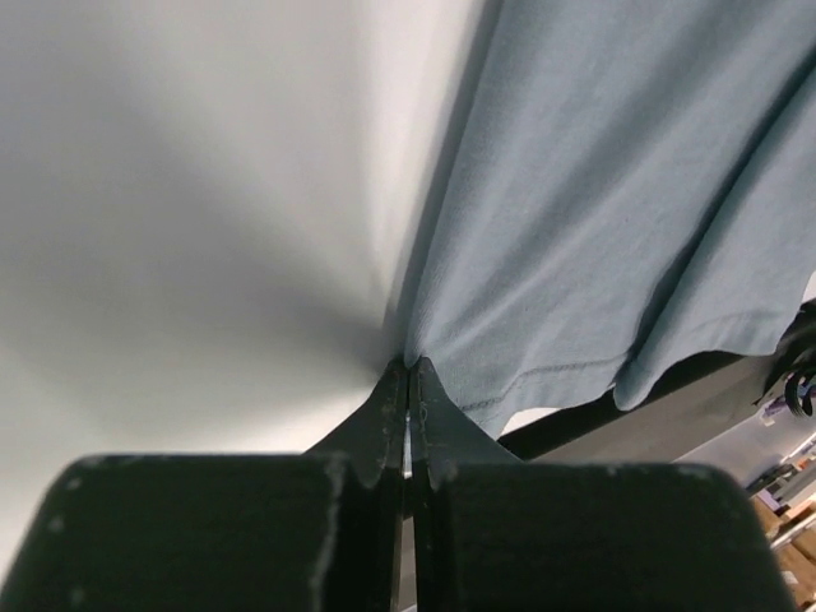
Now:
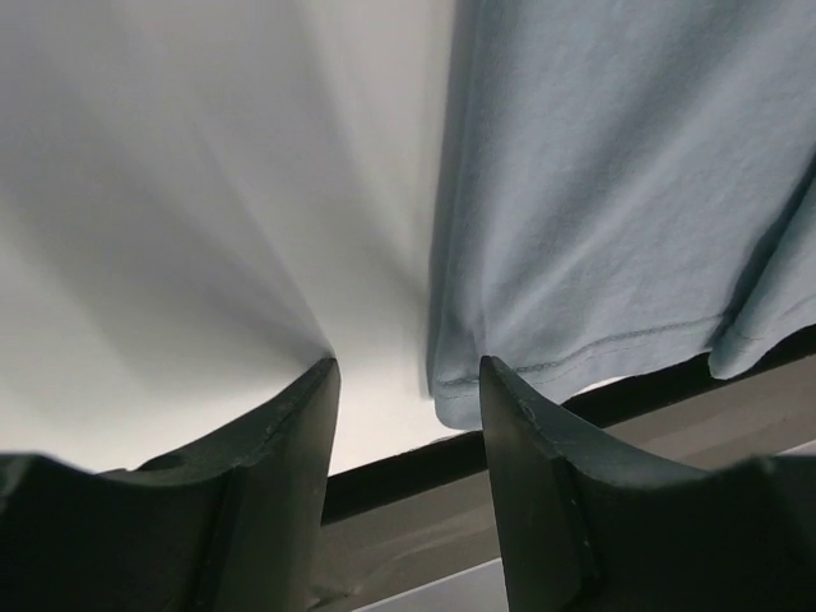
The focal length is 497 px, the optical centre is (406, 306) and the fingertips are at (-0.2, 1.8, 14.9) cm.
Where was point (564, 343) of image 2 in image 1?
[504, 378]
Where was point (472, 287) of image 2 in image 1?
[427, 327]
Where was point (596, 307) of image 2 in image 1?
[531, 343]
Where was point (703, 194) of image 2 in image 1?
[625, 240]
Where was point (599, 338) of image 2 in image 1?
[528, 370]
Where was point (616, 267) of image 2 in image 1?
[552, 304]
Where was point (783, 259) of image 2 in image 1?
[678, 300]
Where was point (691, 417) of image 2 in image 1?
[588, 447]
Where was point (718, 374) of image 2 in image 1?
[623, 405]
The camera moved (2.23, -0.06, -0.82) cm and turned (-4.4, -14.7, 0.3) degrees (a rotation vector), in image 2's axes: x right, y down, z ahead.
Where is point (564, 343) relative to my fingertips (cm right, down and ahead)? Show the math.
In image 1: (504, 378)
Lens distortion: small
With the camera's turn undone = (504, 378) rotated by (4.4, 14.7, -0.3) degrees = (646, 343)
Disparity in x = 646 - 564 = 82 px
Pixels from centre = 646 - 406 = 240 px
Depth = (focal length * move right - pixels from centre * move ahead) / disparity = (497 * 2.23 - 240 * (-0.82)) / 82 = (1108.31 - (-196.8)) / 82 = 1305.11 / 82 = 15.9 cm
Right of the camera = (x - centre x) * depth / focal length = (564 - 406) * 15.9 / 497 = 5.1 cm
Down from the camera = (y - centre y) * depth / focal length = (343 - 306) * 15.9 / 497 = 1.2 cm
Offset = (right, down, depth) - fingertips = (5.1, 1.2, 15.9) - (-0.2, 1.8, 14.9) = (5.3, -0.6, 1.0) cm
Between the fingers? no
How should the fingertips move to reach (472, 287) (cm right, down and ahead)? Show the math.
In image 1: (427, 327)
Lens distortion: small
With the camera's turn undone = (427, 327) rotated by (4.4, 14.7, -0.3) degrees = (559, 288)
Disparity in x = 559 - 472 = 87 px
Pixels from centre = 559 - 406 = 153 px
Depth = (focal length * move right - pixels from centre * move ahead) / disparity = (497 * 2.23 - 153 * (-0.82)) / 87 = (1108.31 - (-125.46)) / 87 = 1233.77 / 87 = 14.2 cm
Right of the camera = (x - centre x) * depth / focal length = (472 - 406) * 14.2 / 497 = 1.9 cm
Down from the camera = (y - centre y) * depth / focal length = (287 - 306) * 14.2 / 497 = -0.5 cm
Offset = (right, down, depth) - fingertips = (1.9, -0.5, 14.2) - (-0.2, 1.8, 14.9) = (2.1, -2.3, -0.7) cm
Between the fingers? no
